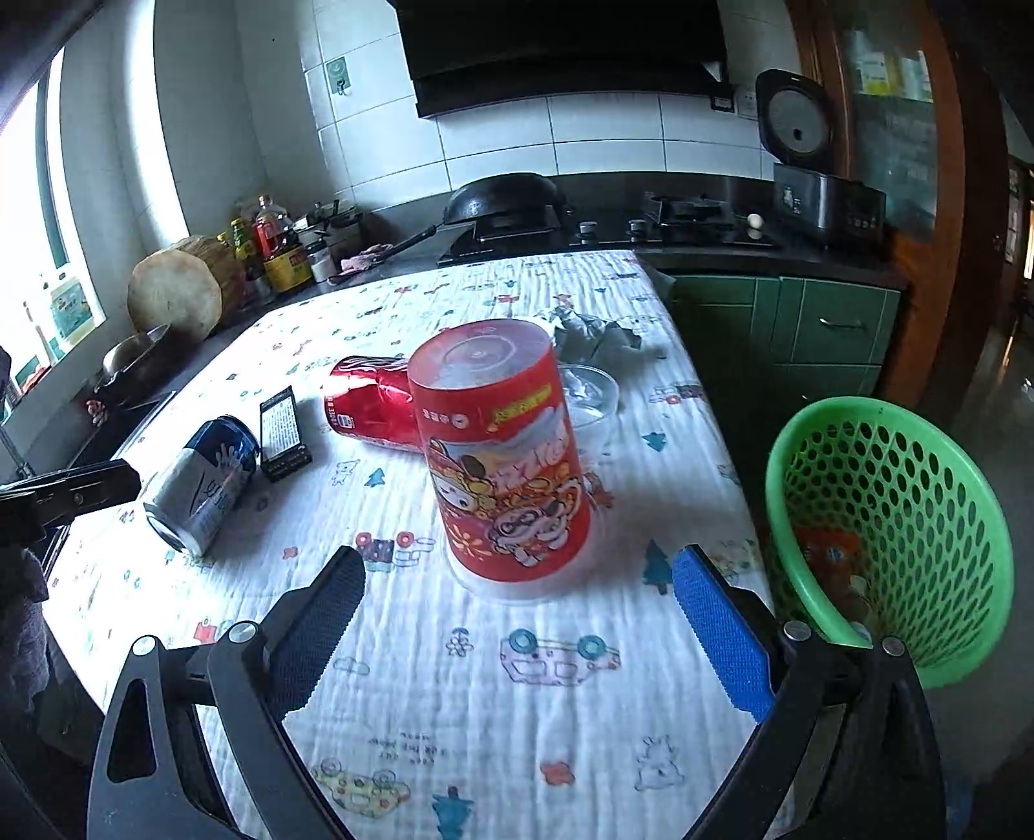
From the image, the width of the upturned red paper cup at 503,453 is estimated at 6.0 centimetres.
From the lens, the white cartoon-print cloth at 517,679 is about 15.6 centimetres away.
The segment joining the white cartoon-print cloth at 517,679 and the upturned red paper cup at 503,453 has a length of 10.4 centimetres.
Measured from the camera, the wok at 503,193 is 79.6 centimetres away.
